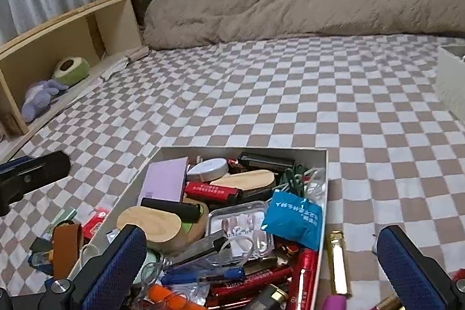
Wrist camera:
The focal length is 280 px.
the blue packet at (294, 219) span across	6.2 centimetres.
